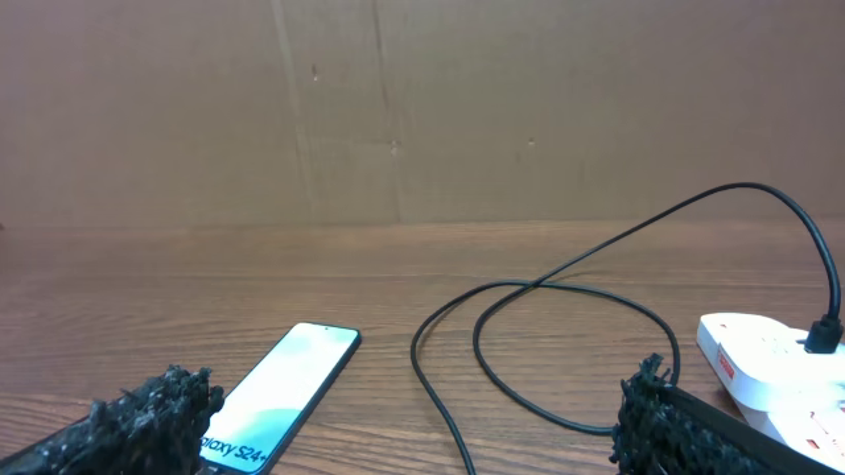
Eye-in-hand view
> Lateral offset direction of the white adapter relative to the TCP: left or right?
Hmm, right.
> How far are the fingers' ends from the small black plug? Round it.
Approximately 29 cm.
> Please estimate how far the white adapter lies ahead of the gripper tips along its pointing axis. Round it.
Approximately 13 cm.
